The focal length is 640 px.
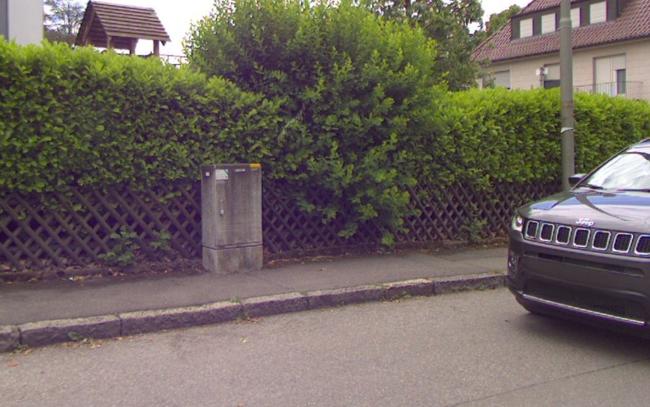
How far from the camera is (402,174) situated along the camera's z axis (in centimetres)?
836

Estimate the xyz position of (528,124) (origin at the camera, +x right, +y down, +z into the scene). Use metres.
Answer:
(3.12, -1.22, 10.70)

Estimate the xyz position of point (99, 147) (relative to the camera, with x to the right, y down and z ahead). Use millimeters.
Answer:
(-2368, -556, 6488)

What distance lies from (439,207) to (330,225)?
6.43ft

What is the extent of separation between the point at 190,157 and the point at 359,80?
2360 mm

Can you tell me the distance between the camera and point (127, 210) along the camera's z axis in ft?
21.7

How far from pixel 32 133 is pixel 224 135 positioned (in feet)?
7.21

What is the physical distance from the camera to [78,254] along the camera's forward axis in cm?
641

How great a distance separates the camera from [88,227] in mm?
6589

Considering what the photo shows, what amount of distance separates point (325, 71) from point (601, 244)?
4013mm

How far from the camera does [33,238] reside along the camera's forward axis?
19.8ft

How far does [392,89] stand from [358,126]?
1.27 metres

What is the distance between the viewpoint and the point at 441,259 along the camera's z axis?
8.08 meters

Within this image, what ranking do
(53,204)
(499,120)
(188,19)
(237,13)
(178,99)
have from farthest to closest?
(499,120), (188,19), (237,13), (178,99), (53,204)

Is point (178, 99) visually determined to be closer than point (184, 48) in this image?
Yes

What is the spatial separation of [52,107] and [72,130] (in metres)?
0.31

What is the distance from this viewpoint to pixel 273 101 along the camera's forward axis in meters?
7.77

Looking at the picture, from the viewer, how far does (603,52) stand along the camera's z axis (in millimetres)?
32324

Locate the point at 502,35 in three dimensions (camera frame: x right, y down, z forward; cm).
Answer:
(996, -924, 3835)

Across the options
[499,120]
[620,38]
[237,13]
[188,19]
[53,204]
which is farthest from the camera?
[620,38]

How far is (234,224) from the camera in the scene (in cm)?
692

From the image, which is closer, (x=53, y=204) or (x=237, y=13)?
(x=53, y=204)
